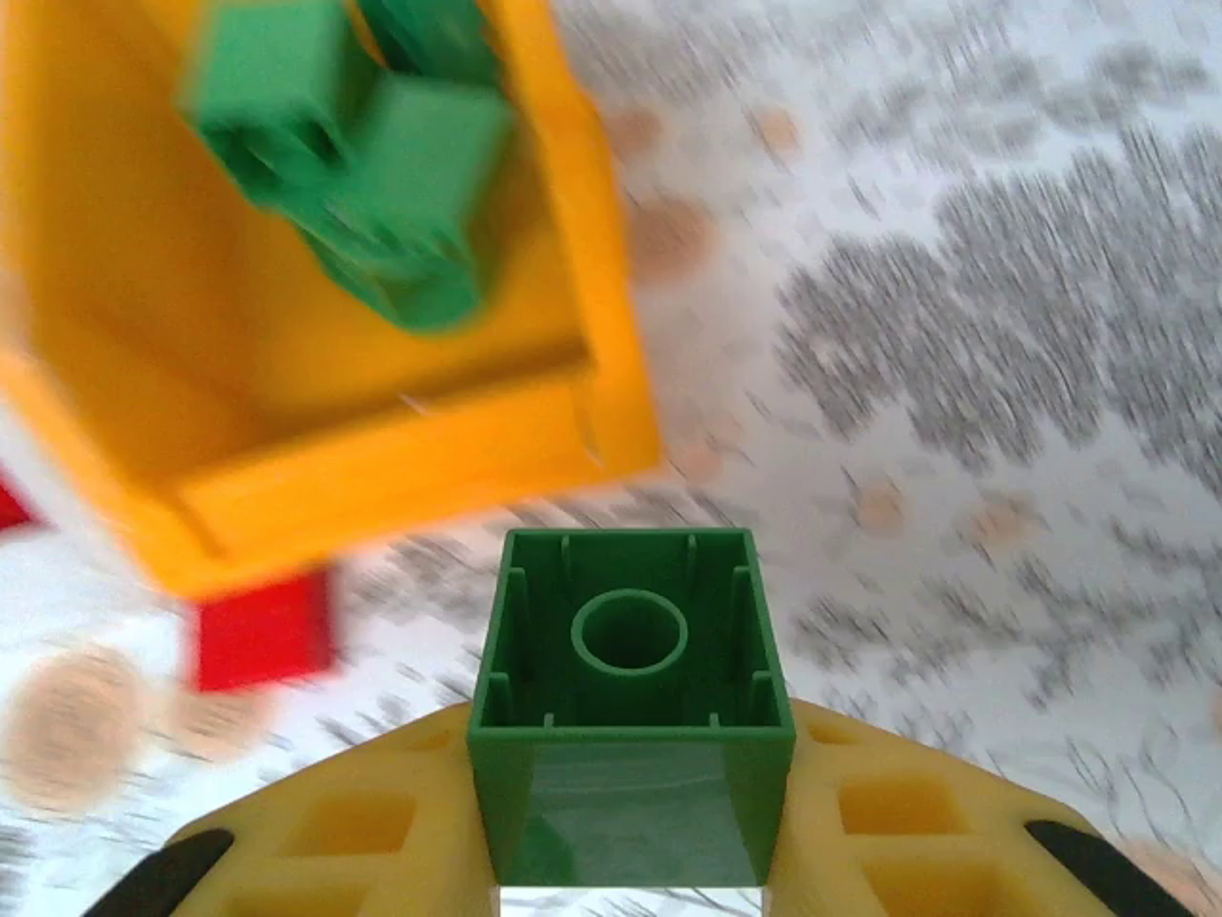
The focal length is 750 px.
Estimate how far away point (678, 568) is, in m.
0.098
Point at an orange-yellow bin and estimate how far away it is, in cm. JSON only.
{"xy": [252, 428], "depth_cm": 21.0}
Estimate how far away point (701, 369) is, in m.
0.204
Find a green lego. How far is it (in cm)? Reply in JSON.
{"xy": [631, 740], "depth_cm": 7.1}
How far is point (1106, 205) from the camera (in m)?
0.203
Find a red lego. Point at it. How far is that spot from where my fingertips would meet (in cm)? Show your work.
Where the fingertips would meet: pixel (626, 742), depth ≈ 9.3 cm
Red lego: pixel (260, 635), depth ≈ 18.0 cm
Ahead = object depth - fingertip depth = 18.0 - 9.3 = 8.7 cm
Right of the fingertips ≈ -8.8 cm
Down from the fingertips ≈ 0.8 cm
Distance = sqrt(ahead^2 + right^2 + down^2) = sqrt(8.7^2 + (-8.8)^2 + 0.8^2) = 12.4 cm
